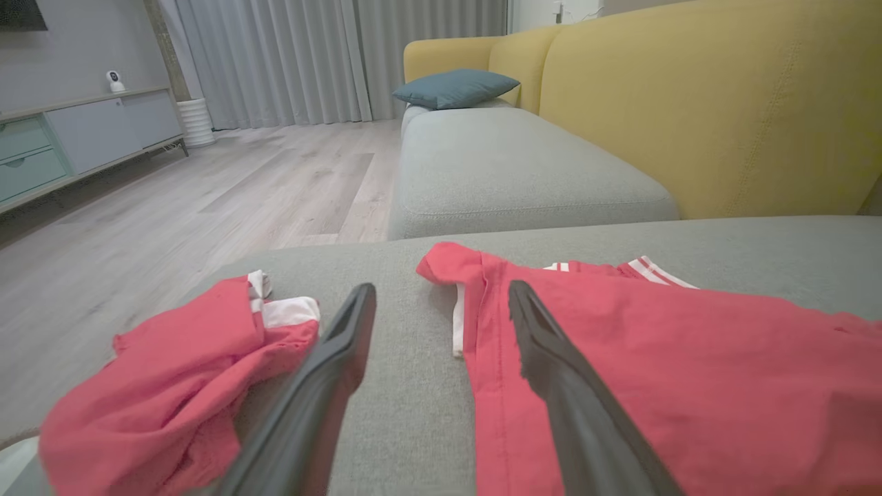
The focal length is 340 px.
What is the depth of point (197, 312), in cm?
25.4
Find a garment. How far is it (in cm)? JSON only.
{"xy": [739, 373], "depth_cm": 18.8}
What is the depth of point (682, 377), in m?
0.194
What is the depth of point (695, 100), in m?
0.623
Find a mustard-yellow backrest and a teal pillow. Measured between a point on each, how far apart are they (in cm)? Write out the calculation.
Mustard-yellow backrest: pixel (721, 90), depth ~ 56.6 cm
Teal pillow: pixel (457, 88), depth ~ 156.5 cm
Offset in the image plane ~ 66.0 cm
Depth offset = 156.5 - 56.6 = 99.9 cm
Distance = sqrt(offset in the image plane**2 + depth offset**2) = sqrt(66.0**2 + 99.9**2) = 119.7 cm
